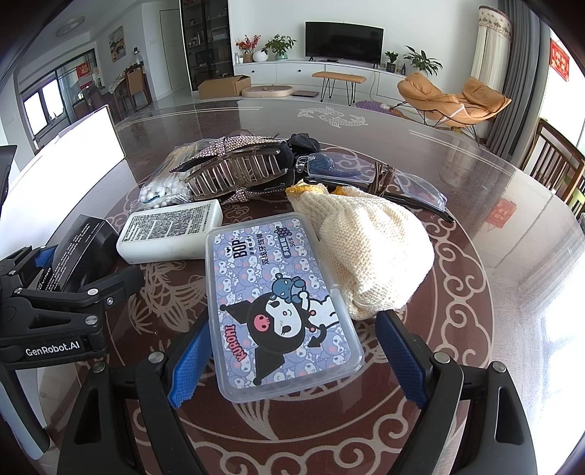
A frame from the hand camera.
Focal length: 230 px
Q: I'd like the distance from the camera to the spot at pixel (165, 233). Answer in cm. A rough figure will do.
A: 13 cm
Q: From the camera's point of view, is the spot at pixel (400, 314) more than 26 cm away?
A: no
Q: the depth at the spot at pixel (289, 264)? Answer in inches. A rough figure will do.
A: 4 in
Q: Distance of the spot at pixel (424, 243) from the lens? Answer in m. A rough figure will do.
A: 0.10 m
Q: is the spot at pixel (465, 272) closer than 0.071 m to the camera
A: no
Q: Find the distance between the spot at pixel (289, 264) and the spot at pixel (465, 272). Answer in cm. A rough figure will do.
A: 14 cm
